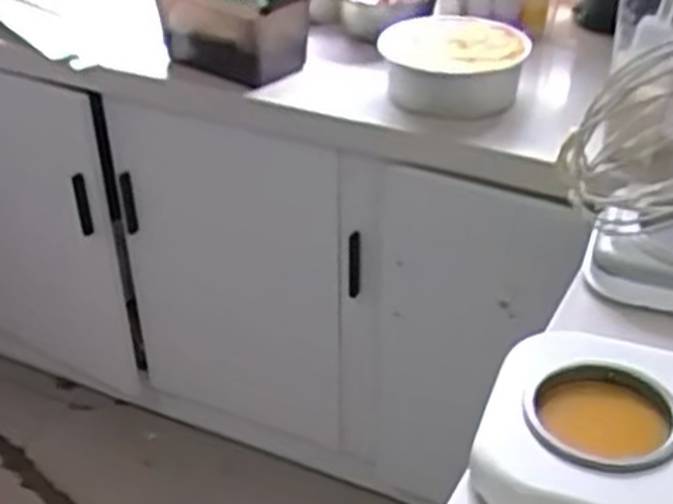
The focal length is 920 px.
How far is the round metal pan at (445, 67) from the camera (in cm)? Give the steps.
Edges: (377, 48), (532, 48)
Actual size ≈ 22.9 cm
Apparent size = 532 - 377 = 155 px
Depth = focal length × actual size / apparent size = 920 × 22.9 / 155 = 135.9 cm
